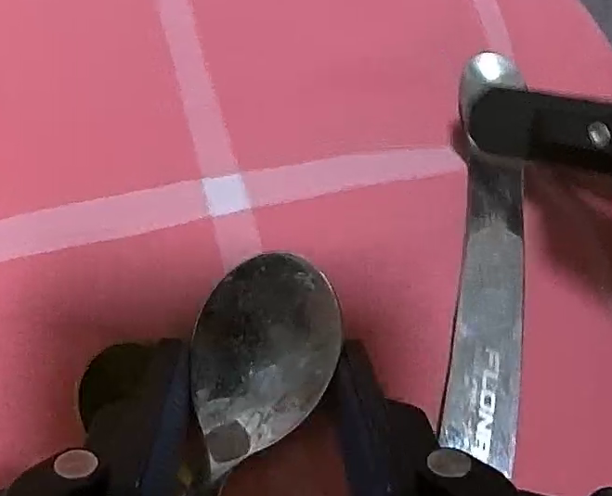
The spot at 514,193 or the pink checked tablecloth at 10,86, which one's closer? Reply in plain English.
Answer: In the comparison between the pink checked tablecloth at 10,86 and the spot at 514,193, the closer to the camera is the pink checked tablecloth at 10,86.
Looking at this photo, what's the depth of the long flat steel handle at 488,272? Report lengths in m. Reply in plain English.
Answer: The z-distance from the camera to the long flat steel handle at 488,272 is 0.145 meters.
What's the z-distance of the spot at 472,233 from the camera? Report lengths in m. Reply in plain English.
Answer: The spot at 472,233 lies at roughly 0.148 meters from the camera.
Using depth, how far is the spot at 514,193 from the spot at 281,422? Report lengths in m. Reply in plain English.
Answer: The direct distance between the spot at 514,193 and the spot at 281,422 works out to 0.090 meters.
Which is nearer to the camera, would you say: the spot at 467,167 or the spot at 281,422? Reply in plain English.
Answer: The nearer to the camera, of the spot at 467,167 and the spot at 281,422, is the spot at 281,422.
